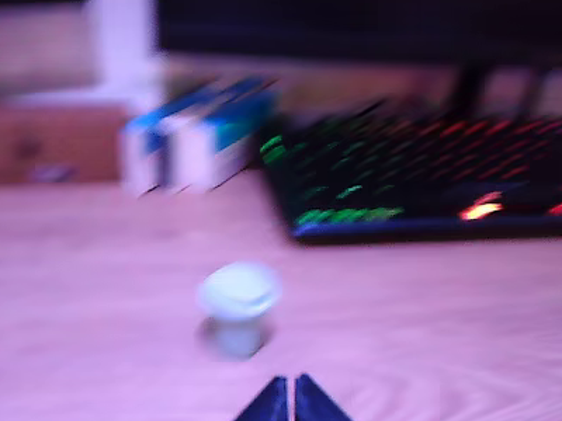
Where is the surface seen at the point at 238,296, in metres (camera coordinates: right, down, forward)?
(-0.020, 0.041, 0.300)

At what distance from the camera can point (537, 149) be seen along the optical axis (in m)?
0.49

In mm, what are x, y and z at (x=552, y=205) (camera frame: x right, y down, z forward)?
(190, -3, 451)

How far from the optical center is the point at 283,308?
0.36 metres

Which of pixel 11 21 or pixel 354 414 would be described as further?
pixel 11 21

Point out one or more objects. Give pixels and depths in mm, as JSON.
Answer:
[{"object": "keyboard", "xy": [484, 180], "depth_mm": 447}, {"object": "wooden counter", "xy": [21, 376], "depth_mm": 294}]

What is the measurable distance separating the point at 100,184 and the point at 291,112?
0.534 feet

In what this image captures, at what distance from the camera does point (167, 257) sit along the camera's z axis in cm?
39.3

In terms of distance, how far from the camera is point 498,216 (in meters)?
0.44

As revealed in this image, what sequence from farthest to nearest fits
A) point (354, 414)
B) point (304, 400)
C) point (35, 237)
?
point (35, 237) → point (354, 414) → point (304, 400)

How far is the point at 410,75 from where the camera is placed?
57.2cm

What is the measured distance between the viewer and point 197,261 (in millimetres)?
393

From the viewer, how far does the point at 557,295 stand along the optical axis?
1.318ft

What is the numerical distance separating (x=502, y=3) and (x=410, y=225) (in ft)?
0.50

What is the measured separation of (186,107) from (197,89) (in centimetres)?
4.5

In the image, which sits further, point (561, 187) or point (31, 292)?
point (561, 187)

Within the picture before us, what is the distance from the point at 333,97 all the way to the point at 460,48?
15.3 cm

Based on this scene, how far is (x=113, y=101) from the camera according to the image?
46.7 cm
